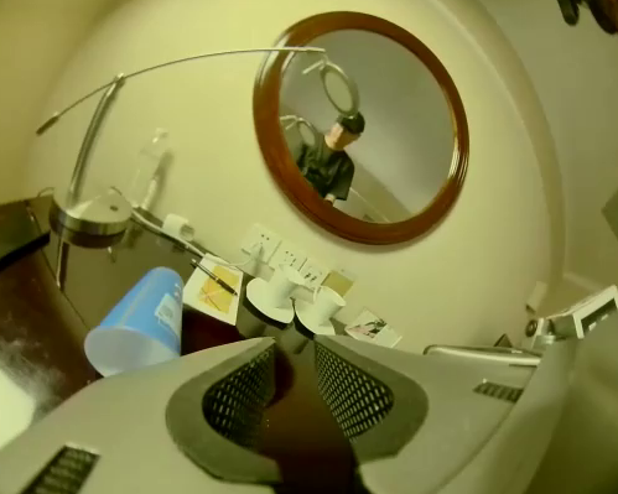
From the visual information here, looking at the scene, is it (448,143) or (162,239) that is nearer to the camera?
(162,239)

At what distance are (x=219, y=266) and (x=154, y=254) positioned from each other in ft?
0.544

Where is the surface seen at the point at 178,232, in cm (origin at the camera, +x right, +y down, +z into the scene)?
(-32.0, -3.5, 40.0)

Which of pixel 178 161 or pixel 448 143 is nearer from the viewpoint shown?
pixel 178 161

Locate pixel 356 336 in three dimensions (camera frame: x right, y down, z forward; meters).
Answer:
(0.165, 0.308, 0.609)

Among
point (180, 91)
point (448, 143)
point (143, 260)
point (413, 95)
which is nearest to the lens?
point (143, 260)

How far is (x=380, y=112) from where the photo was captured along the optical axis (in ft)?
1.564

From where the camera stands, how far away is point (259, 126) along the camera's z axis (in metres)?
0.413

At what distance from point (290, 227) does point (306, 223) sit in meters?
0.048

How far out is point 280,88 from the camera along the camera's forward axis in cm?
39.5

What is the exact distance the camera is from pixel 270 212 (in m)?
0.503

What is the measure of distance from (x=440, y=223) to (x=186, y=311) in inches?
32.42

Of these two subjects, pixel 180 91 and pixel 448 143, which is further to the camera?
pixel 448 143

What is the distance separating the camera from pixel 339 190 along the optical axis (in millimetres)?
516

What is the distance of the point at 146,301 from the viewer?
0.476 feet

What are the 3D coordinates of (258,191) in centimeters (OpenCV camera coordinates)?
(-13.6, -15.1, 47.9)

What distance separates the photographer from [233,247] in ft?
1.668

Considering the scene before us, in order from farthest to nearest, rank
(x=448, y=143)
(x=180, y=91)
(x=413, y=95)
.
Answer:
(x=448, y=143)
(x=413, y=95)
(x=180, y=91)

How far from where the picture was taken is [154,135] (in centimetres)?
33.0

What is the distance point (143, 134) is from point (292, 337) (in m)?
0.670

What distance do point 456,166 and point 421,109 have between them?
248 millimetres

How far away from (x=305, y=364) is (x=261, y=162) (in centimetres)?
49.2

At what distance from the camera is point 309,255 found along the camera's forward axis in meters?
0.566
